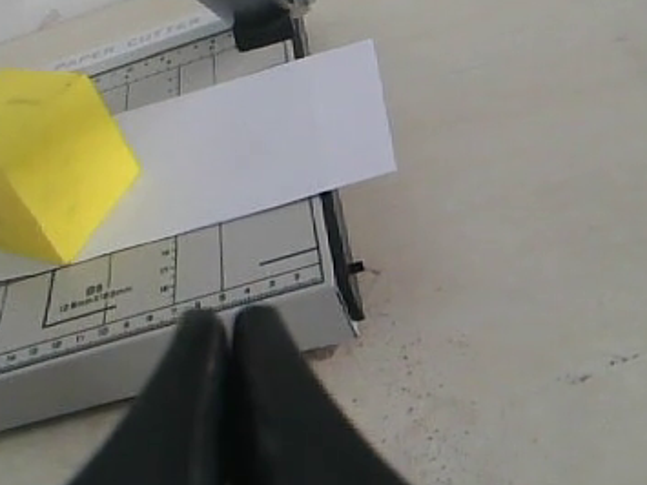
Along the camera's viewing axis, point [15, 383] is 35.4 cm out.
Along the camera's viewing axis, point [219, 350] is 10.4 cm out.
Along the camera's viewing axis, point [576, 330] is 33.8 cm out.
Along the camera's viewing axis, point [363, 50] is 42.5 cm out.
Along the camera's viewing axis, point [82, 256] is 38.4 cm out.
